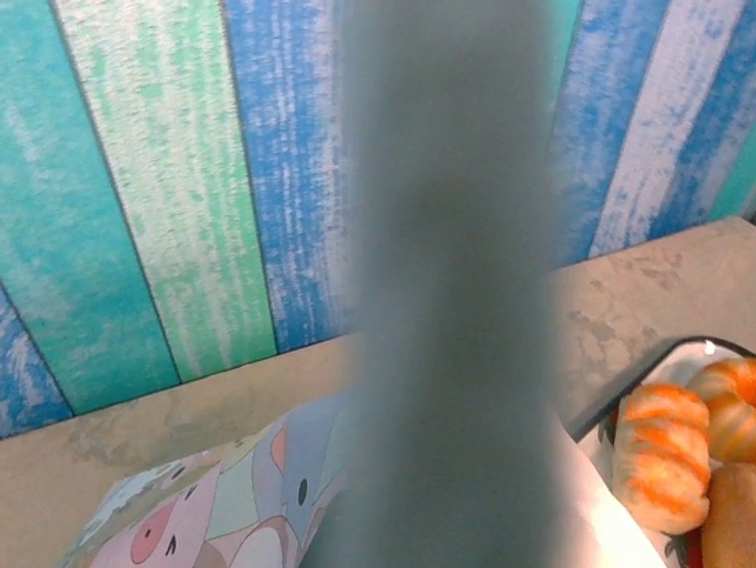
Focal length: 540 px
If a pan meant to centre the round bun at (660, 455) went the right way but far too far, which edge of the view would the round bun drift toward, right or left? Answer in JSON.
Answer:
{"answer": "left"}
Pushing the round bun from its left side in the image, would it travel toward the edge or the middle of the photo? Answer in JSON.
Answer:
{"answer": "the edge"}
